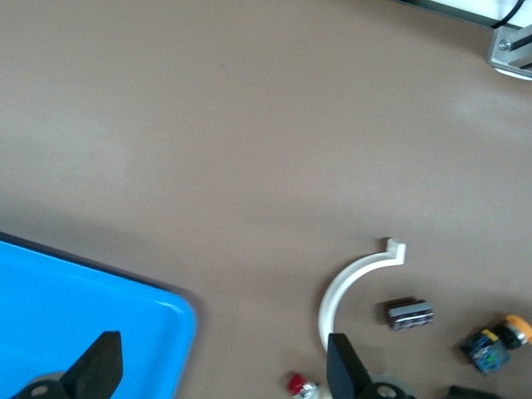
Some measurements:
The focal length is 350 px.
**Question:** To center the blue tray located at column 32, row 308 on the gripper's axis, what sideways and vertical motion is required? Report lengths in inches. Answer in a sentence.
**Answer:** Move 9.1 inches to the left and 2.2 inches down.

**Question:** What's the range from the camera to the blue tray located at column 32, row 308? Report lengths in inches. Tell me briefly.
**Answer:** Looks like 15.4 inches.

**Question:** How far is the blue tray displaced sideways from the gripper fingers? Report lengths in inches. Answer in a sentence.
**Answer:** I'd say 9.1 inches to the left.

